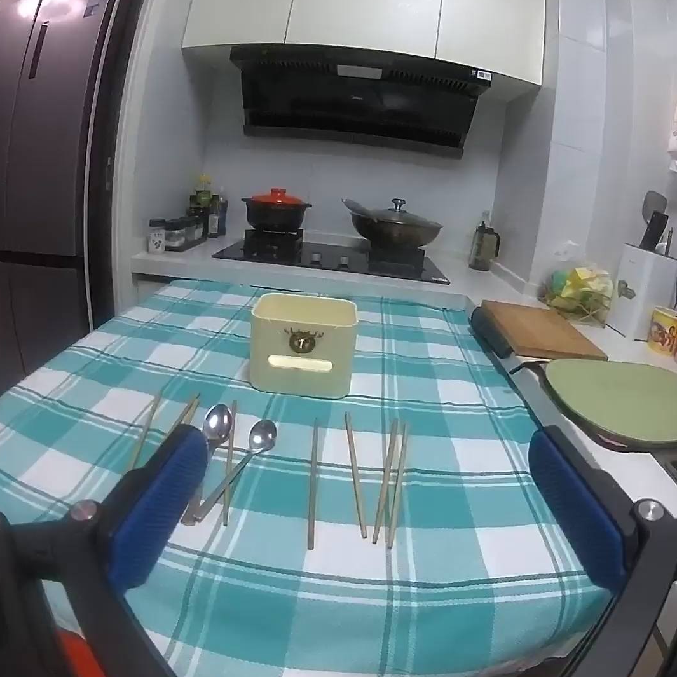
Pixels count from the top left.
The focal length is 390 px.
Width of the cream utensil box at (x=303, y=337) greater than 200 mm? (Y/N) N
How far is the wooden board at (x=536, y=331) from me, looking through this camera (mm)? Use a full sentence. The distance between the lens and the wooden board at (x=536, y=331) is 780 mm.
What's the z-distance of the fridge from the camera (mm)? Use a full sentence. In camera coordinates, the fridge has a depth of 1037 mm.
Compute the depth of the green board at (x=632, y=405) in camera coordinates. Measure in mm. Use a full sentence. The camera depth at the green board at (x=632, y=405) is 503 mm.
